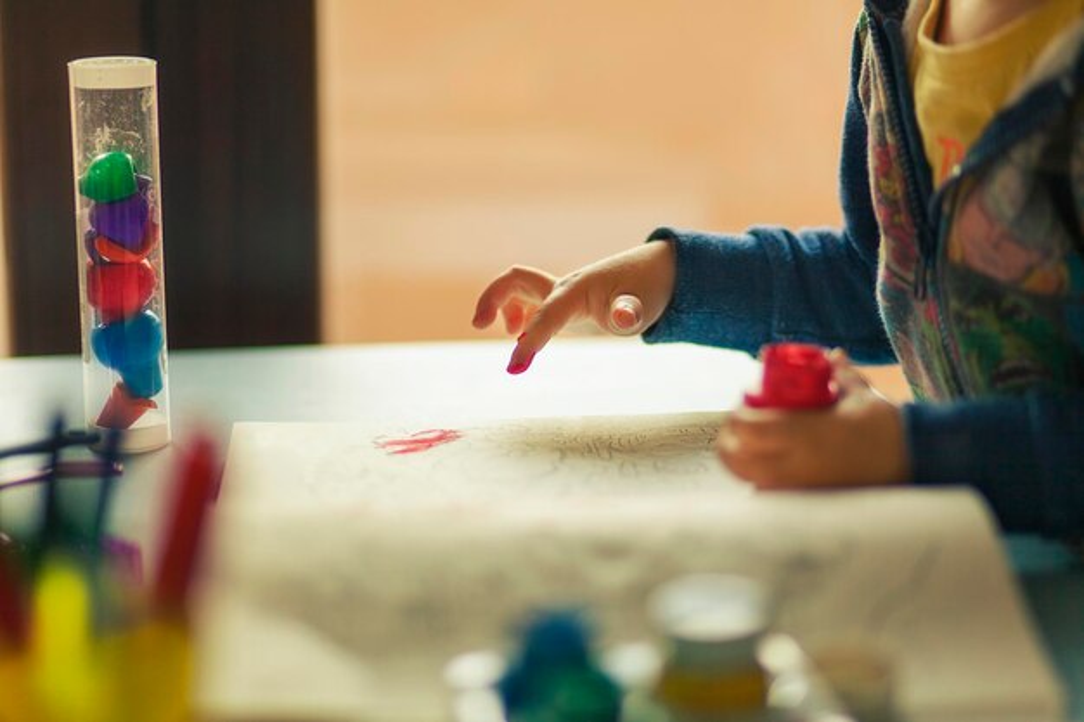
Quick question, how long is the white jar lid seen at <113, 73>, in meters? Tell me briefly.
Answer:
0.05 m end to end.
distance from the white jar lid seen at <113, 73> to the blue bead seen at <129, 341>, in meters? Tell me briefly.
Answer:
Estimated: 0.15 m.
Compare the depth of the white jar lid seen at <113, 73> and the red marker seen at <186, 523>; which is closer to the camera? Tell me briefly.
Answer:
Closer: the red marker
